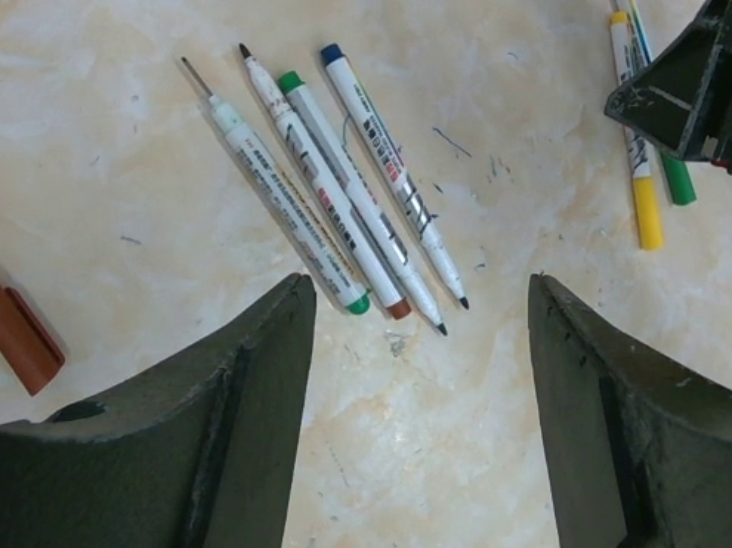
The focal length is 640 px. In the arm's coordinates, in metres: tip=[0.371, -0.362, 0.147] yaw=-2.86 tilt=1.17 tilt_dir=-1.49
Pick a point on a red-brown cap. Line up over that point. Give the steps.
Red-brown cap: pixel (12, 333)
Going straight down, the gripper lands at: (285, 327)
Offset right in the image ≈ -0.095 m
Offset up in the image ≈ -0.006 m
Image right, in the arm's axes = (cos(yaw), sin(yaw)) = (cos(-2.86), sin(-2.86)) = (-0.961, -0.278)
Image up, in the arm's axes = (-sin(yaw), cos(yaw)) = (0.278, -0.961)
Move = offset right × image right + offset up × image up = -0.095 × (-0.961, -0.278) + (-0.006) × (0.278, -0.961) = (0.090, 0.032) m
New position = tip + move = (0.371, -0.362) + (0.090, 0.032) = (0.461, -0.330) m
Distance to move = √(0.090² + 0.032²) = 0.096 m
Lined up before the move (within 0.02 m)? 0.096 ≥ 0.02, so no
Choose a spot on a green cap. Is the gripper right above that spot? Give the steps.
Green cap: pixel (678, 180)
Going straight down, the gripper lands at: (285, 327)
Offset right in the image ≈ 0.228 m
Offset up in the image ≈ 0.093 m
Image right, in the arm's axes = (cos(yaw), sin(yaw)) = (cos(-2.86), sin(-2.86)) = (-0.961, -0.278)
Image up, in the arm's axes = (-sin(yaw), cos(yaw)) = (0.278, -0.961)
Move = offset right × image right + offset up × image up = 0.228 × (-0.961, -0.278) + 0.093 × (0.278, -0.961) = (-0.193, -0.153) m
New position = tip + move = (0.371, -0.362) + (-0.193, -0.153) = (0.178, -0.515) m
Distance to move = √((-0.193)² + (-0.153)²) = 0.246 m
Lined up (within 0.02 m)? 0.246 ≥ 0.02, so no
